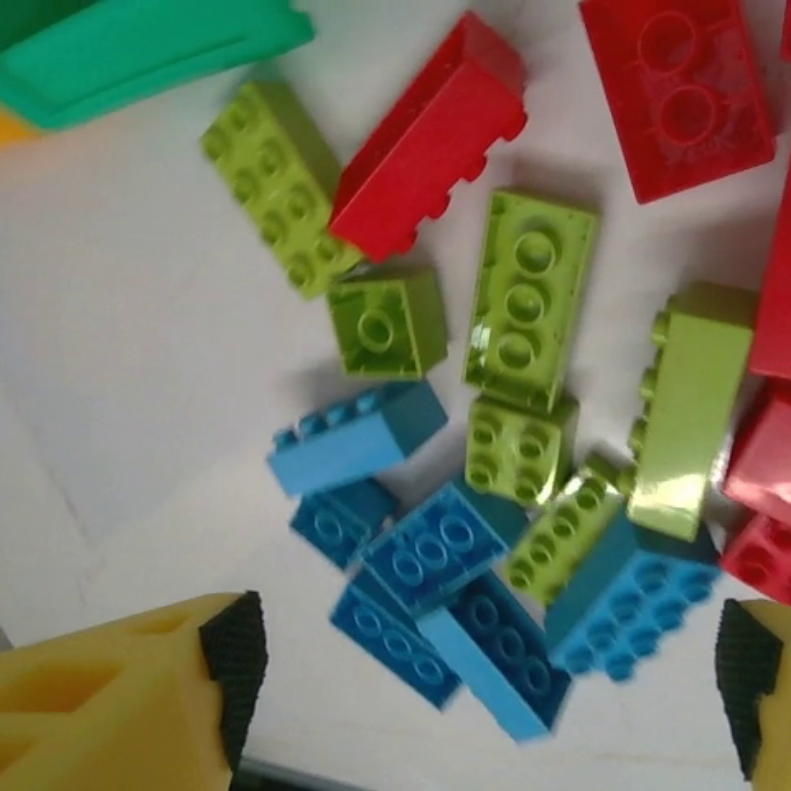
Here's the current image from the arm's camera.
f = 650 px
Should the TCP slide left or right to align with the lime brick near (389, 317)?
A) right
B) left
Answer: B)
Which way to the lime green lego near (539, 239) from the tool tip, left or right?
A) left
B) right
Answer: B)
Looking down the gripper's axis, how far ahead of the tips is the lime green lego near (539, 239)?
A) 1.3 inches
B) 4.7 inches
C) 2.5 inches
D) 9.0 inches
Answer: B)
